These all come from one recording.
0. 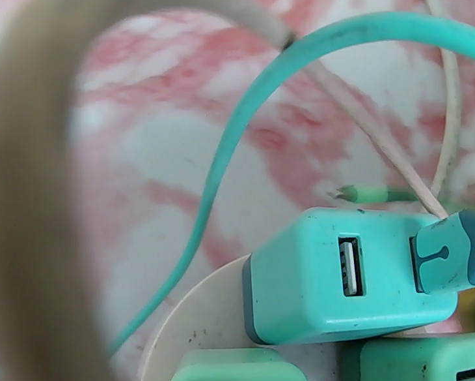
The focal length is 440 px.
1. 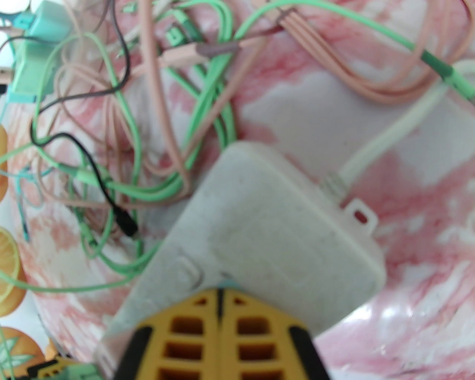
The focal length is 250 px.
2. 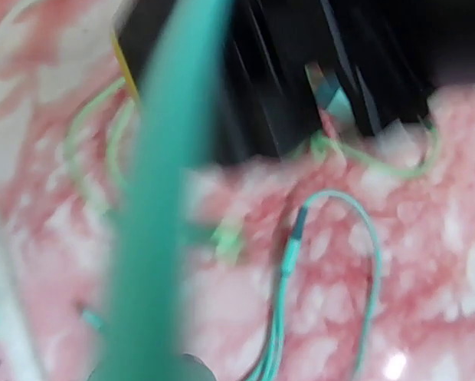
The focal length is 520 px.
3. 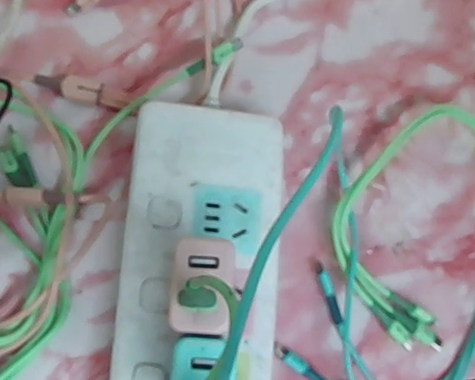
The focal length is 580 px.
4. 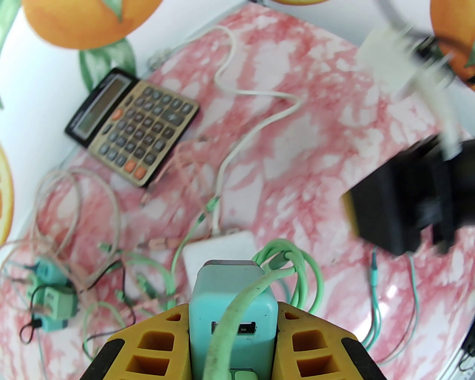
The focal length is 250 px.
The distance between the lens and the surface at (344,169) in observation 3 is 348 mm.
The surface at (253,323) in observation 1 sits 69 mm from the camera.
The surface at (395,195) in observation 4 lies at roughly 122 mm from the camera.
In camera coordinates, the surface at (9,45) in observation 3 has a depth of 327 mm.
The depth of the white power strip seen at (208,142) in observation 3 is 303 mm.
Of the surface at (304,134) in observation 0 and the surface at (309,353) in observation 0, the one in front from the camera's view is the surface at (309,353) in observation 0.
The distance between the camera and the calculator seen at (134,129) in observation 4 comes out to 330 mm.
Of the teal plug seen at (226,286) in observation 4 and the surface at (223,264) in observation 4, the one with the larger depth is the surface at (223,264) in observation 4.
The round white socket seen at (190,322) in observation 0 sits 116 mm from the camera.
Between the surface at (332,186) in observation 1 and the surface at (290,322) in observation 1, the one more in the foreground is the surface at (290,322) in observation 1.
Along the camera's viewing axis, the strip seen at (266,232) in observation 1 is 75 mm out.
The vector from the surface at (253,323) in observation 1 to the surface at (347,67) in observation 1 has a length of 107 mm.
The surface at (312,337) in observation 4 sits 69 mm from the camera.
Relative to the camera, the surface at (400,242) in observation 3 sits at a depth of 342 mm.
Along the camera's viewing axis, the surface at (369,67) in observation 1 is 84 mm out.
